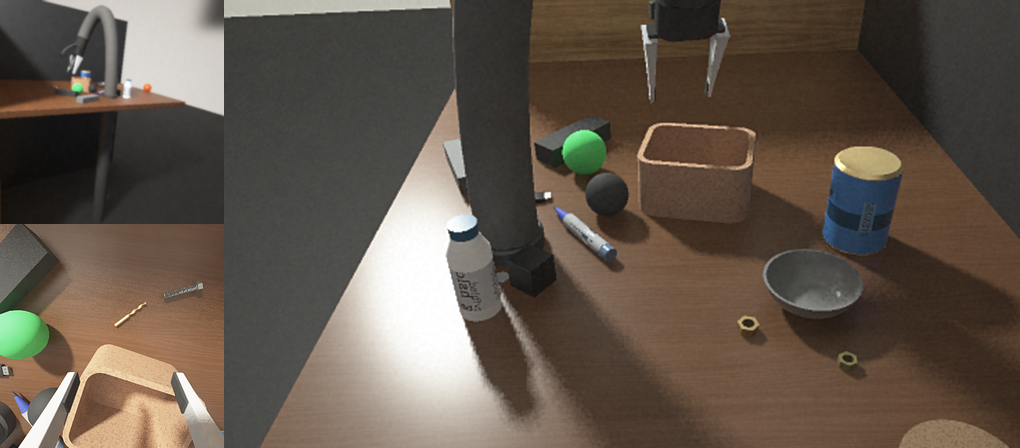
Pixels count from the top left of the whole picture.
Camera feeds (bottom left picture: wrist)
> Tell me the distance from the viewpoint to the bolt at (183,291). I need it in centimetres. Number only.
17.4
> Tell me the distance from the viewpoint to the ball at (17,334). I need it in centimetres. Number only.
15.8
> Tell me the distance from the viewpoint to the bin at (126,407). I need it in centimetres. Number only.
23.1
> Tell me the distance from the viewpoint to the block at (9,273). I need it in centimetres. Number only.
17.2
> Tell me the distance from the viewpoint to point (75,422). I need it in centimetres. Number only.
17.7
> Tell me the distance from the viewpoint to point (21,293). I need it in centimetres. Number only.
19.5
